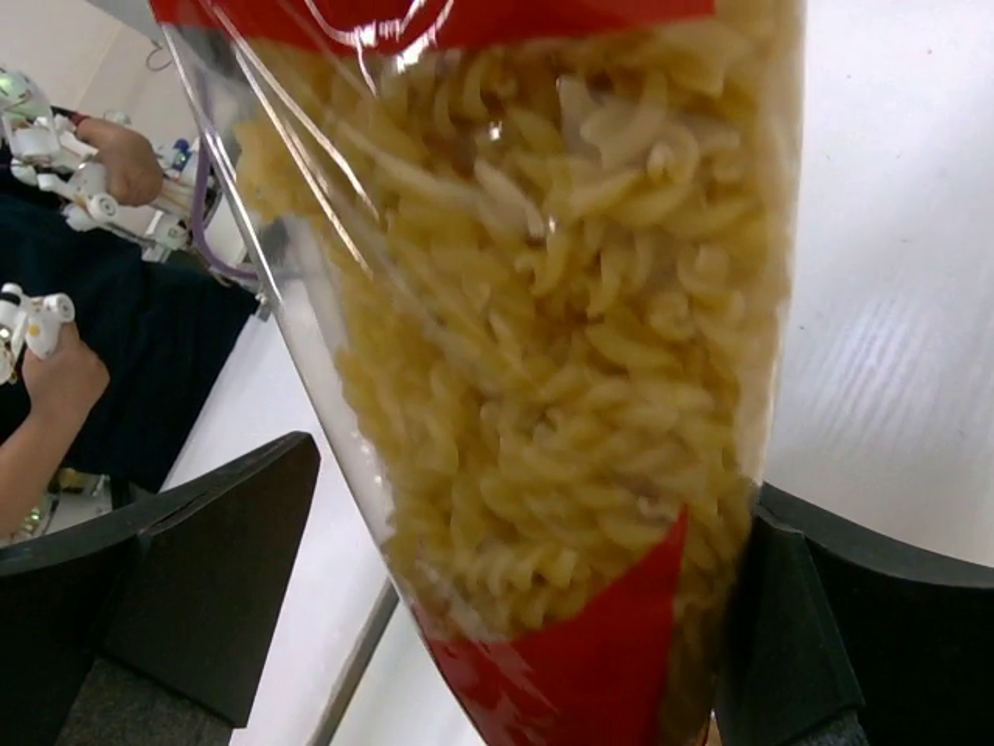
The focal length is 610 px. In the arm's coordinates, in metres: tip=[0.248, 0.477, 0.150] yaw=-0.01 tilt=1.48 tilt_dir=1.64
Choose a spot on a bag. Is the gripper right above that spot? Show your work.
Bag: at (539, 190)
Going straight down, the gripper lands at: (732, 559)
Error right in the image ≈ 0.068 m, after correcting for the viewing angle (in raw pixels, the point is left of the landing spot)
Error up in the image ≈ -0.013 m, after correcting for the viewing angle (in raw pixels, the point is above the landing spot)
Image right, in the arm's axes = (cos(yaw), sin(yaw)) = (cos(-0.01), sin(-0.01)) = (1.000, -0.010)
Image up, in the arm's axes = (-sin(yaw), cos(yaw)) = (0.010, 1.000)
Move = error right × image right + error up × image up = 0.068 × (1.000, -0.010) + (-0.013) × (0.010, 1.000) = (0.068, -0.014) m
New position = tip + move = (0.248, 0.477) + (0.068, -0.014) = (0.316, 0.463) m
Distance to move = √(0.068² + (-0.014)²) = 0.069 m
Lined up (within 0.02 m)? 0.069 ≥ 0.02, so no
